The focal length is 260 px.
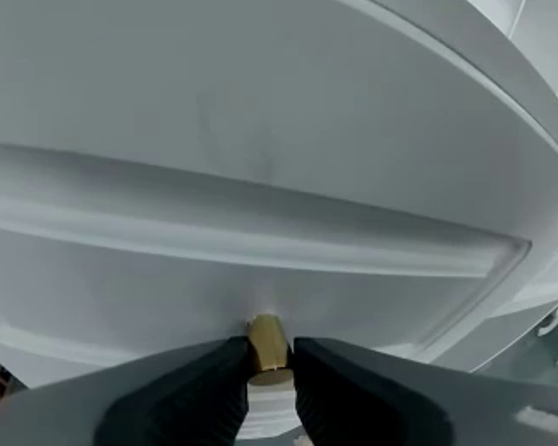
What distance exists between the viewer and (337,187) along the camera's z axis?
0.257 ft

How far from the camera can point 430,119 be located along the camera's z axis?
7.1 cm

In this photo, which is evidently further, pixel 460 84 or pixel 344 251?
pixel 344 251

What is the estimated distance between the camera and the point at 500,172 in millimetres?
94

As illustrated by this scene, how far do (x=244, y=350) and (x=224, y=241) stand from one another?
0.143 ft

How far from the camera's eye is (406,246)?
103 mm

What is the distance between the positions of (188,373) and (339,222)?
0.067 m

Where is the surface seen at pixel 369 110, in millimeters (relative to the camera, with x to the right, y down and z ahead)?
(25, -30, 65)

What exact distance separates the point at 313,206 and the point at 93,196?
0.216 feet

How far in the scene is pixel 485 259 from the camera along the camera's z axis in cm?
12.3

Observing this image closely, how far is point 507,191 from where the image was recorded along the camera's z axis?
0.101m

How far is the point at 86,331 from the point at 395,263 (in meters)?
0.142

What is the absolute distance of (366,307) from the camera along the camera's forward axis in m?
0.116

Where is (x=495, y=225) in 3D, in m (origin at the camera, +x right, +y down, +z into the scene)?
(0.109, 0.002, 0.110)

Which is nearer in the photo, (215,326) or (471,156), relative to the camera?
(471,156)

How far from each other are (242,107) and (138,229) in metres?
0.048

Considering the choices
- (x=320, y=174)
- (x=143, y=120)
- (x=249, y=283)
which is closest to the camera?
(x=143, y=120)

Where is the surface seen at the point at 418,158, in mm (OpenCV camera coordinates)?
(46, -21, 79)

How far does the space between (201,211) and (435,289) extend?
121 millimetres

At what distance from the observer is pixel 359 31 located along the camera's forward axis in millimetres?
50

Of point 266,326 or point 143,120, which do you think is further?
point 266,326

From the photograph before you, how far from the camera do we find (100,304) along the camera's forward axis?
0.089 meters

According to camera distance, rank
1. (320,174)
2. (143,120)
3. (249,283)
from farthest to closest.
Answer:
(249,283) > (320,174) > (143,120)
